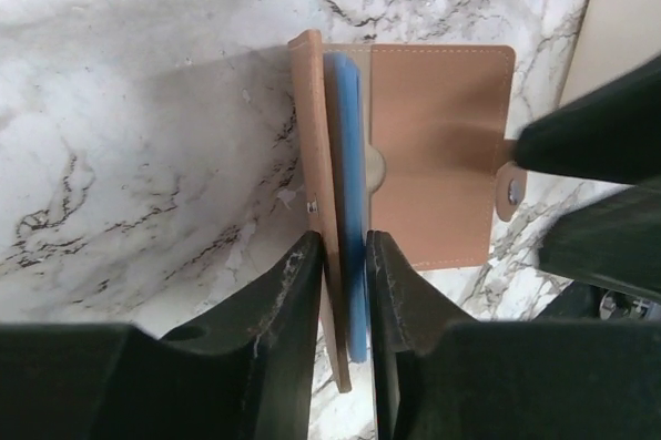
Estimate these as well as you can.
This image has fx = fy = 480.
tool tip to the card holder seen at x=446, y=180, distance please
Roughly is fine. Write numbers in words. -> eight centimetres
